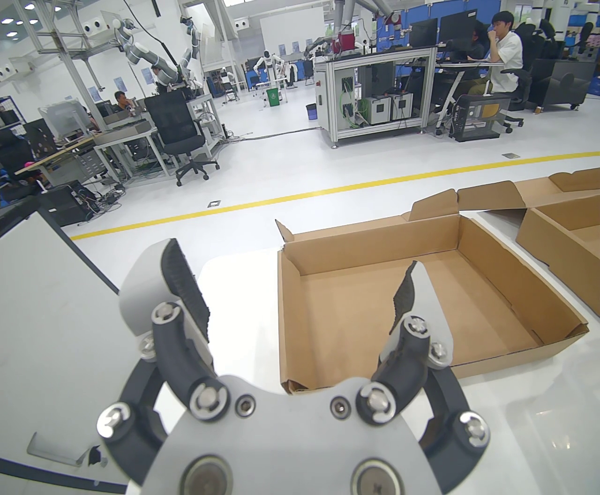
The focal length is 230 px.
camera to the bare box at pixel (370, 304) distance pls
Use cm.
around 34.1 cm

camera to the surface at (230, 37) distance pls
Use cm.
around 531.5 cm

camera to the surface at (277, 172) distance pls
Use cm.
around 266.2 cm

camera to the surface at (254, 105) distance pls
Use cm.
around 560.3 cm

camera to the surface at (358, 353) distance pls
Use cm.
around 28.7 cm

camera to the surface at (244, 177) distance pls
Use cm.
around 271.0 cm

